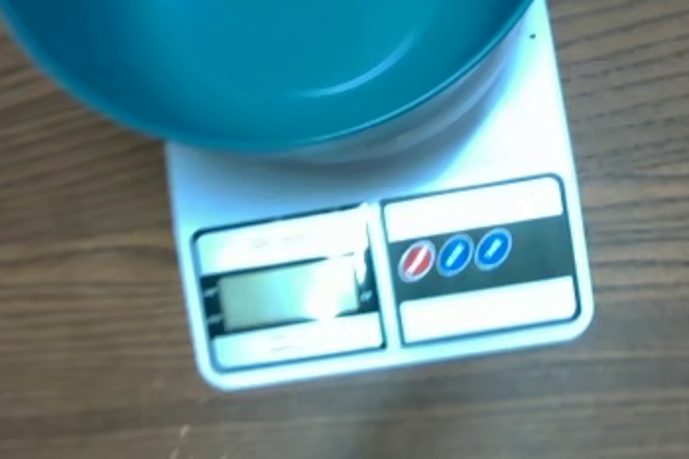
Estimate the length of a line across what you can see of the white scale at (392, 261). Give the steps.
Actual span ≈ 15.2 cm
Edges: (176, 231), (574, 164)
Span in the image = √((574 - 176)² + (231 - 164)²) = 404 px
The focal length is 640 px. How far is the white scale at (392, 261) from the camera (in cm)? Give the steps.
Depth = focal length × actual span / span in the image = 640 × 15.2 / 404 = 24.1 cm
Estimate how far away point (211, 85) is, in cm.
22.9
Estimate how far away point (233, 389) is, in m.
0.260
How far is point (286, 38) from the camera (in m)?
0.229
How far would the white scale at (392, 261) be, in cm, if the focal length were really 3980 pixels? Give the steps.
Depth = focal length × actual span / span in the image = 3980 × 15.2 / 404 = 149.7 cm
